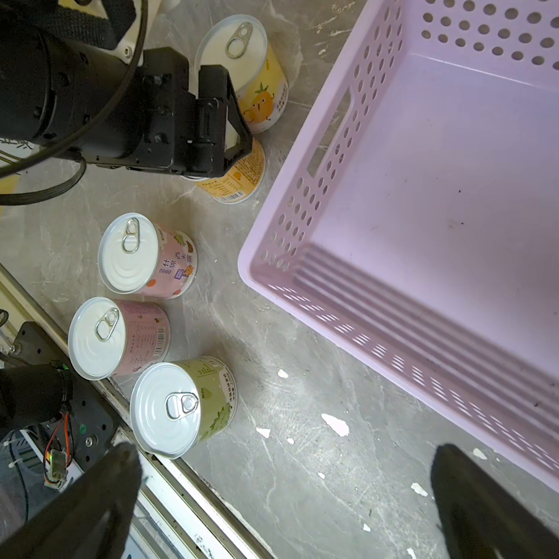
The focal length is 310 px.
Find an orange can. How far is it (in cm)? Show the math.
Location: (242, 180)
Endpoints: (212, 196), (265, 158)
Apparent size = sqrt((265 - 212)**2 + (196 - 158)**2) = 65 px
Real size ~ 6.7 cm
Distance from the camera = focal length * real size / apparent size = 310 * 6.7 / 65 = 32.0 cm
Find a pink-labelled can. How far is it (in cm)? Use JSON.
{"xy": [161, 261], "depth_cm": 29.7}
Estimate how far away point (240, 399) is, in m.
0.313
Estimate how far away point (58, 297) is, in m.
0.415
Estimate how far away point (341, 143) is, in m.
0.270
